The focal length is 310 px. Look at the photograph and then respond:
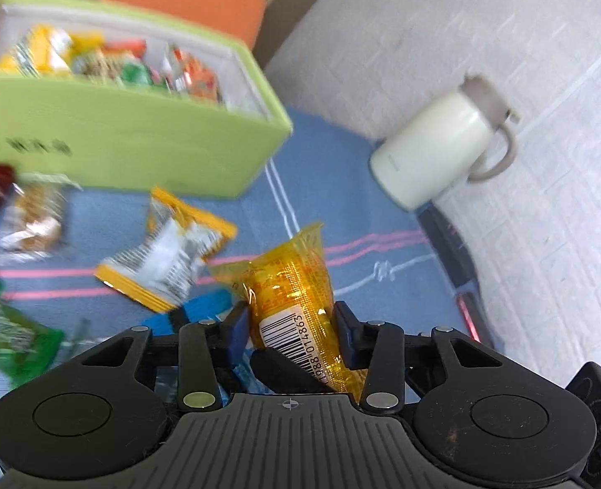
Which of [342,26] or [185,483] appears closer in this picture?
[185,483]

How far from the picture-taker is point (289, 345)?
12.9 centimetres

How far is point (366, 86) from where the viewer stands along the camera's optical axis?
69.3 centimetres

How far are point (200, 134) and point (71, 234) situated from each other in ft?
0.368

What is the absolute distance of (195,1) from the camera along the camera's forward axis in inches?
17.61

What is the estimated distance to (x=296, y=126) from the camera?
44.4cm

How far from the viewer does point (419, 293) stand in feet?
1.318

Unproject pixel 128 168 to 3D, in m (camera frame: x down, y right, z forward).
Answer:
(-0.054, -0.121, 0.192)

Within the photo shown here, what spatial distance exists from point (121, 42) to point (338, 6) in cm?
80.3

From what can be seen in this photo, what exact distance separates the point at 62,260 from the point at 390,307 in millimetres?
319

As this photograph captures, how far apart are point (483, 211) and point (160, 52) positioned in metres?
0.565

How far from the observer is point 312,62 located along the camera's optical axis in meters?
0.832

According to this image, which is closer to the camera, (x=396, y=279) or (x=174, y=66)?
(x=174, y=66)

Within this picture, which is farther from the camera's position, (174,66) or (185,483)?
(174,66)

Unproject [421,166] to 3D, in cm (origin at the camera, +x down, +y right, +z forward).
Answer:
(-12.6, 19.7, 47.1)

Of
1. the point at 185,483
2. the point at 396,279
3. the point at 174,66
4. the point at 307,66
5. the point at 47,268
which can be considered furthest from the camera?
the point at 307,66

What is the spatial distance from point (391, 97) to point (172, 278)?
660 mm

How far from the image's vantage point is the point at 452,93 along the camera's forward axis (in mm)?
426

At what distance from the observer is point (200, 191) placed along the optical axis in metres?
0.247

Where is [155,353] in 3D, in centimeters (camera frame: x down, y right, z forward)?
(3.4, -4.4, 8.4)

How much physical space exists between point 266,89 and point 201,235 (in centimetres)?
14.1

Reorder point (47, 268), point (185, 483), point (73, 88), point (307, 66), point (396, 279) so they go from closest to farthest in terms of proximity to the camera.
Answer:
1. point (185, 483)
2. point (73, 88)
3. point (47, 268)
4. point (396, 279)
5. point (307, 66)

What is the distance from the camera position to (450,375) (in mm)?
66
